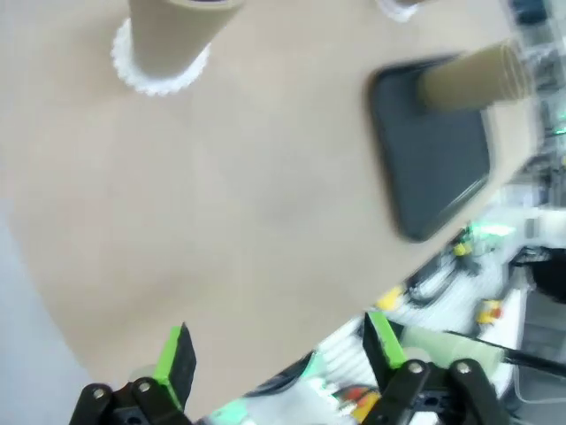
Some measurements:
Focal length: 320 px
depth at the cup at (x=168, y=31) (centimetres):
16.4
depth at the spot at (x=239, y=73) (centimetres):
30.5
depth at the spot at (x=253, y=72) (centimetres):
31.3
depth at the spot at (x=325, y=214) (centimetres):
37.9
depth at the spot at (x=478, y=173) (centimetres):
61.4
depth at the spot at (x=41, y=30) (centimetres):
19.5
